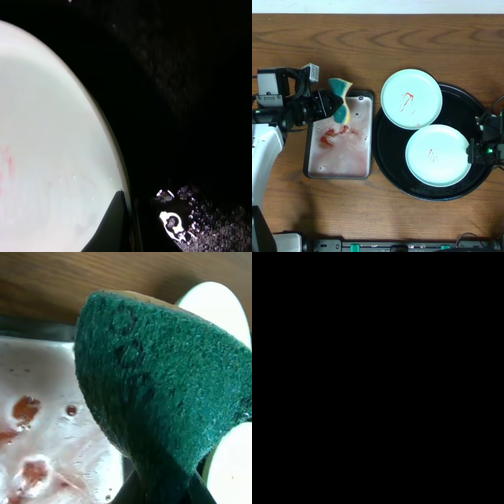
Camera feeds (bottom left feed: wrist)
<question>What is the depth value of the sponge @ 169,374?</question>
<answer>About 7.6 cm</answer>
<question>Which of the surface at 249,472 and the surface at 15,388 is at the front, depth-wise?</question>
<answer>The surface at 15,388</answer>
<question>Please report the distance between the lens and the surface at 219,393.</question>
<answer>About 7.7 cm</answer>
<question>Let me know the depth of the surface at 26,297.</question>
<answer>About 22.7 cm</answer>
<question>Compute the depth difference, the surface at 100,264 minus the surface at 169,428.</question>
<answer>About 19.7 cm</answer>
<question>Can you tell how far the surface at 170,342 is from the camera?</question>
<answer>About 7.8 cm</answer>
